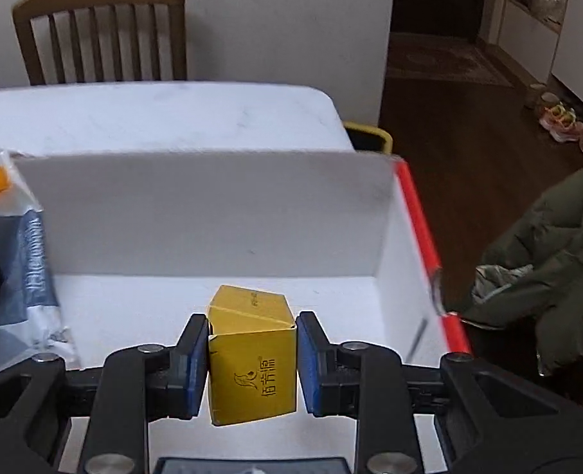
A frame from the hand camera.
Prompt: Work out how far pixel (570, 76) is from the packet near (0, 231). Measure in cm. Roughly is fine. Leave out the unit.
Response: 248

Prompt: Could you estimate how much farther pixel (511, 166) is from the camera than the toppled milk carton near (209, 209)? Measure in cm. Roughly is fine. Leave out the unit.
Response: No toppled milk carton visible

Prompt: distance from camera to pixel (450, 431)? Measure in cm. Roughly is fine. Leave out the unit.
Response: 8

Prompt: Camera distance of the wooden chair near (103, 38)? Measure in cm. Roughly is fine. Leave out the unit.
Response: 109

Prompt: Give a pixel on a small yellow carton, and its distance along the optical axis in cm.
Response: (254, 363), 13 cm

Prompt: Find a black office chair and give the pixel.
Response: Not in frame

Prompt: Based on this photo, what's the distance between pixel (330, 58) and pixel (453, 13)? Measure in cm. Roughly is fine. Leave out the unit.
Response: 189

